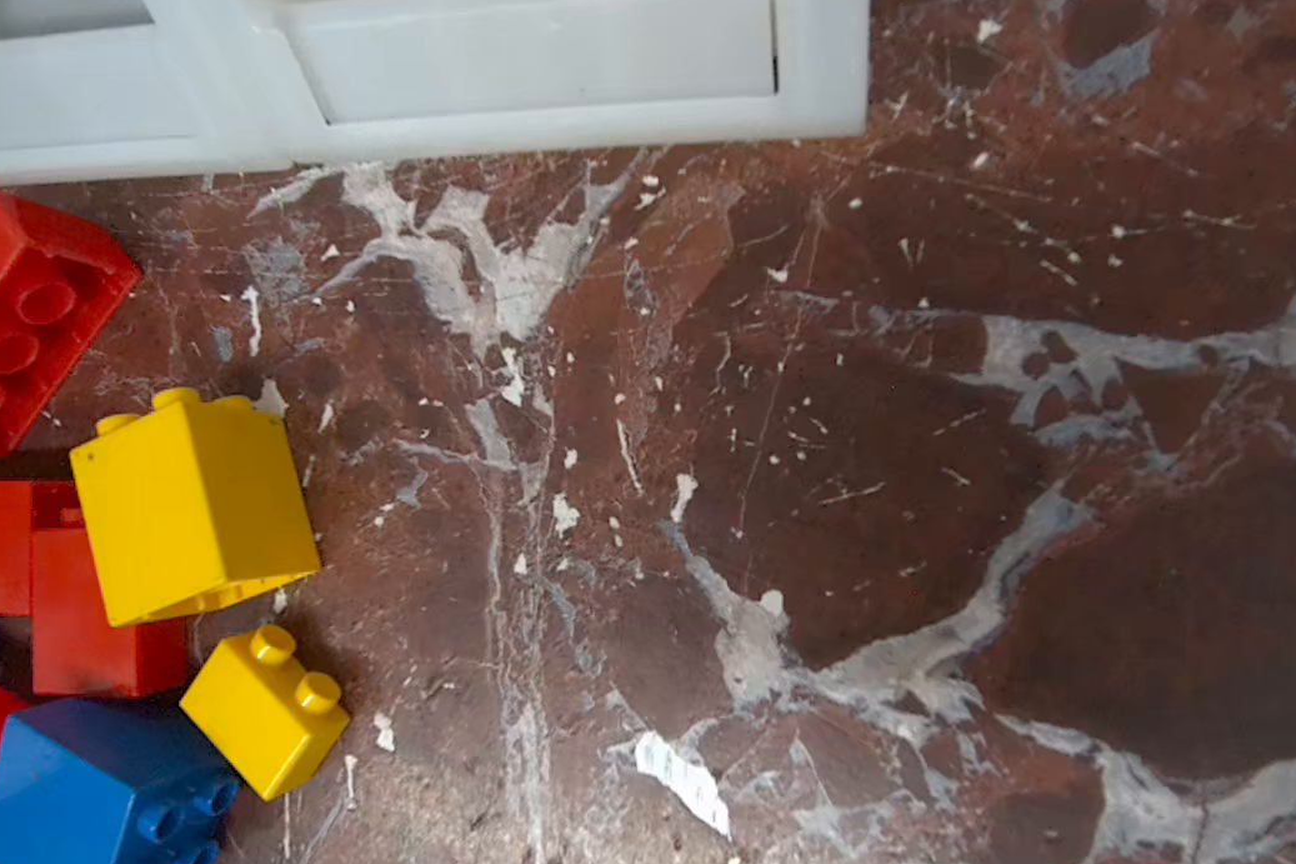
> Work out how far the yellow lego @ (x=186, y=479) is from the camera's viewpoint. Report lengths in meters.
about 0.18 m
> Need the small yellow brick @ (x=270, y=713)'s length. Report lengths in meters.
about 0.04 m
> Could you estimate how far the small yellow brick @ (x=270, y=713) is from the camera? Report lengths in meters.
about 0.19 m
